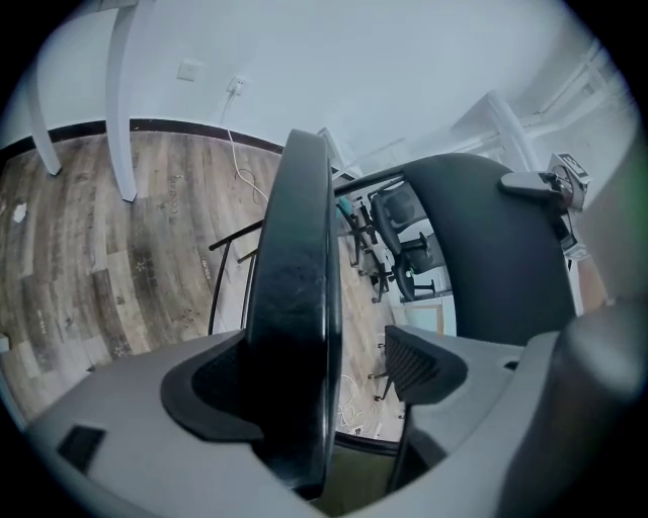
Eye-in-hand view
Q1. Give me the depth of the surface at (396,135). [meters] Answer in a sentence.
A1. The surface at (396,135) sits about 1.25 m away.

Q2. From where the camera sits, does the surface at (360,340) lie nearer than the surface at (358,214)?
A2. Yes

Q3. How far is it from the surface at (394,318) over to the surface at (233,136)? [meters] Tell me briefly.
A3. About 2.83 m apart.

Q4. Does the surface at (197,242) lie beyond 1 m of the camera?
A4. No

Q5. 1.3 m — is the surface at (394,318) closer than that to the camera?
A5. No

Q6. What's the range from the camera to the surface at (233,136)? [meters] Tell me briefly.
A6. Looks like 0.74 m.

Q7. Guess how far the surface at (212,206) is from the lens. [meters] Tell me briefly.
A7. Around 0.65 m.

